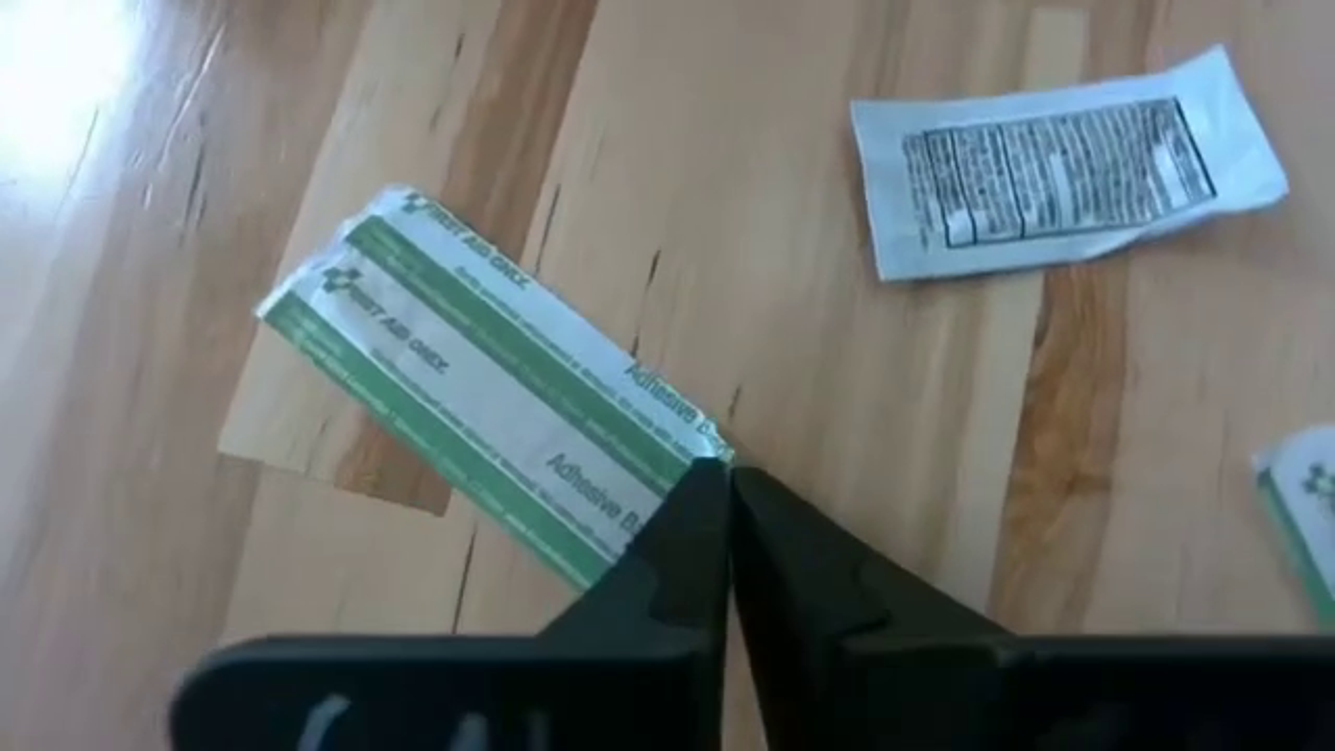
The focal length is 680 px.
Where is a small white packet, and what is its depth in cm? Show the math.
Location: (1023, 180)
Edges: (865, 196), (1266, 135)
Span in the image = √((1266 − 865)² + (196 − 135)²) = 406 px
Physical span ≈ 5.4 cm
Depth = focal length × physical span / span in the image = 680 × 5.4 / 406 = 9.0 cm
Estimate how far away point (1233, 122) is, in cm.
9.3
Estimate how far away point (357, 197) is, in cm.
10.7
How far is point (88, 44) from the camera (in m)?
0.117
